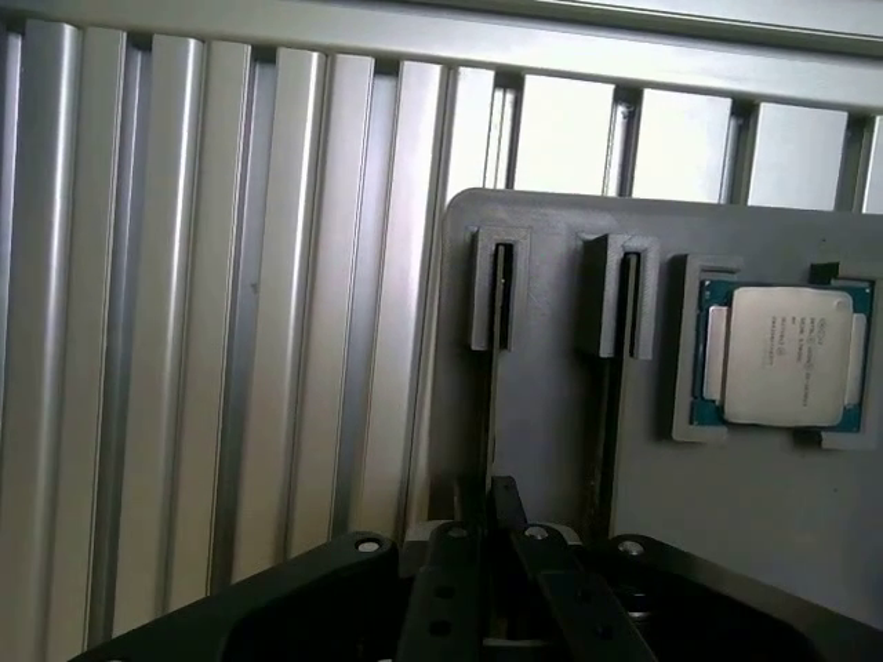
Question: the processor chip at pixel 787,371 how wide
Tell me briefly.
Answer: About 3.8 centimeters, judging by the image.

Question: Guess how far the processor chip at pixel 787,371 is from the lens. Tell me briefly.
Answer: The depth is 16.3 centimeters.

